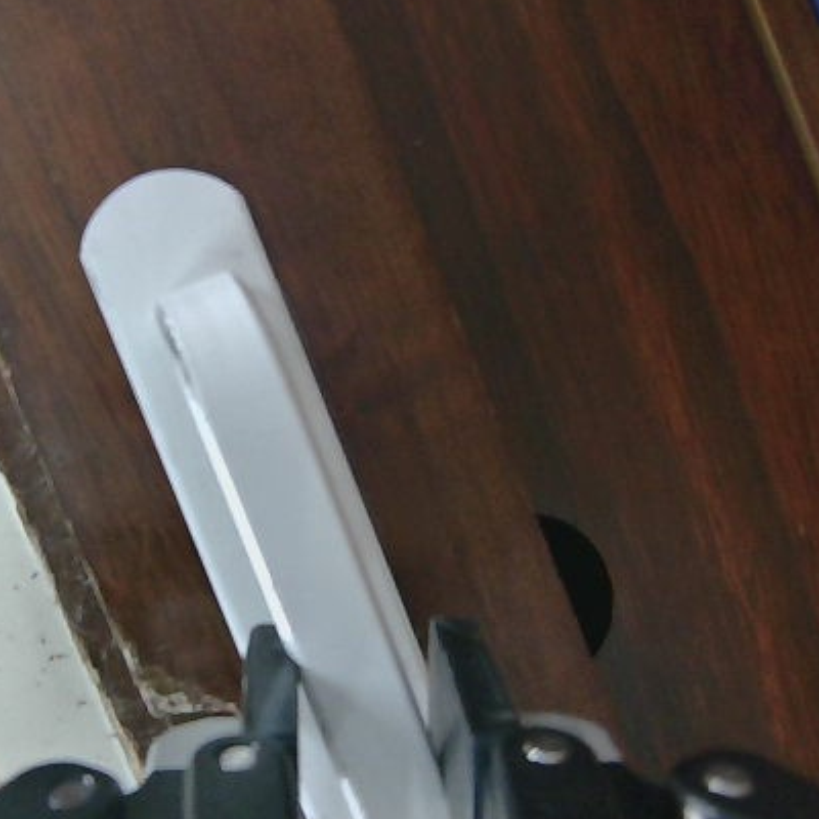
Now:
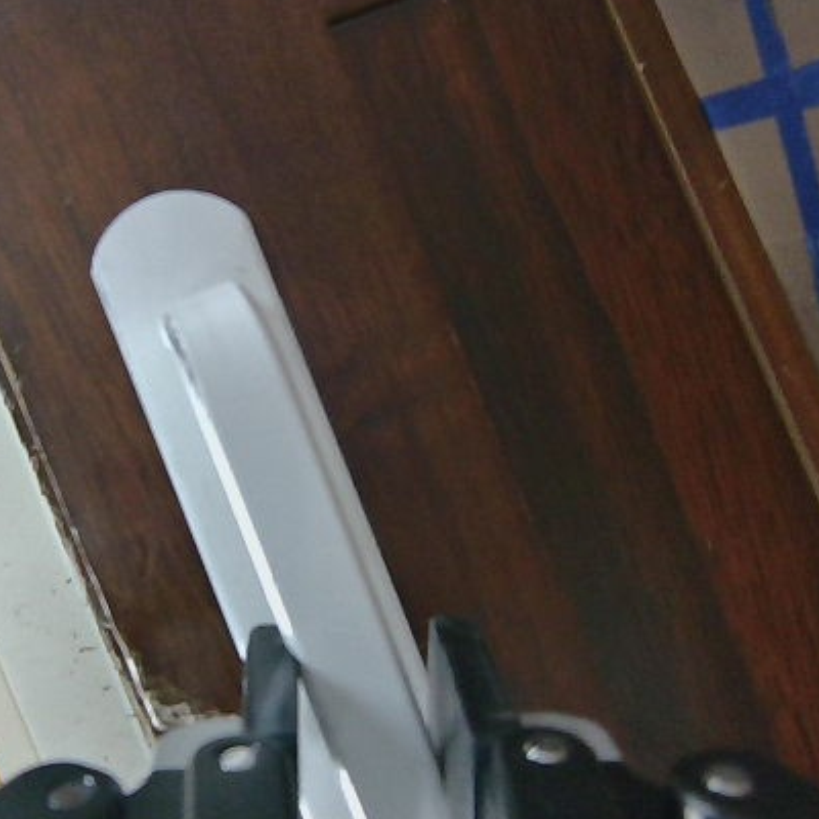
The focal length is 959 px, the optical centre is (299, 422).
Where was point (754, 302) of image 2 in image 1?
out of view
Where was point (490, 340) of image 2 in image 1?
[548, 284]
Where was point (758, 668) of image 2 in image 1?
out of view
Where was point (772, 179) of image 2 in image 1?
out of view
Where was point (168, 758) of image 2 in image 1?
on the gripper
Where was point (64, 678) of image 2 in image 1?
[30, 692]
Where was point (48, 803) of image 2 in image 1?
on the gripper
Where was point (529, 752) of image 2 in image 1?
on the gripper
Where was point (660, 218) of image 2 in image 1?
[756, 134]
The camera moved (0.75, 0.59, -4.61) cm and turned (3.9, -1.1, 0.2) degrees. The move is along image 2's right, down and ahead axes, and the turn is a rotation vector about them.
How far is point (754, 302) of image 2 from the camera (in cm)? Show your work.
Match in image 1: out of view, so can't triangulate
Depth ≈ 26.2 cm
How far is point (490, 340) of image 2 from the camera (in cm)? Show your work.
Match in image 1: (548, 284)
Lens distortion: small
With the camera's turn undone = (548, 284) rotated by (-3.9, 1.1, -0.2) degrees = (565, 349)
Shift in x = 565 - 490 = 75 px
Pixels from centre = 565 - 299 = 266 px
Depth = (focal length · move right - pixels from centre · move ahead) / shift = (959 · 0.75 - 266 · (-4.61)) / 75 = (719.25 - (-1226.26)) / 75 = 1945.51 / 75 = 25.9 cm
